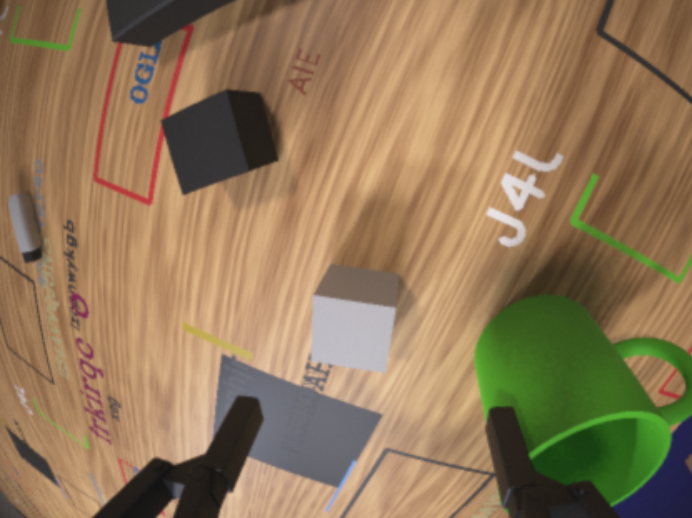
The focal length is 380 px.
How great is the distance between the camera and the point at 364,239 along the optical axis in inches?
6.95

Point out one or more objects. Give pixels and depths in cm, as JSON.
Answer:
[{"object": "mug", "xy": [581, 390], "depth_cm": 10.5}, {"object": "cube", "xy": [219, 139], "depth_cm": 13.6}, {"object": "plug", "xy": [25, 227], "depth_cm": 20.3}, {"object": "block", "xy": [354, 317], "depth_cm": 15.4}]

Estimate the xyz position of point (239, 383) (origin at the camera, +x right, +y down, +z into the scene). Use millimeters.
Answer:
(-70, 79, 227)

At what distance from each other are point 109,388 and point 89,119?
0.690 ft

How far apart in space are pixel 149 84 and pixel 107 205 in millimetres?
77

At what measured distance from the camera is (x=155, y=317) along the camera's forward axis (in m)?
0.220

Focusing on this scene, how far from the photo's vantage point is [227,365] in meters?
0.222

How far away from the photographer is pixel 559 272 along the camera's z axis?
16.5 cm

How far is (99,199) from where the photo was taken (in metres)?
0.196

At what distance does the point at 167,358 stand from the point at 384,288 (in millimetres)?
164

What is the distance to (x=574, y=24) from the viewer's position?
0.121 m

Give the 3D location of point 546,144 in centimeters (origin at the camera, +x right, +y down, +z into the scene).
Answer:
(8.7, -5.2, 14.5)

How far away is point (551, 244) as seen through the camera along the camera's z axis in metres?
0.160

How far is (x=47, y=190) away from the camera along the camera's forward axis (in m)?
0.203

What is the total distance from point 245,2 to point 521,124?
0.455 ft
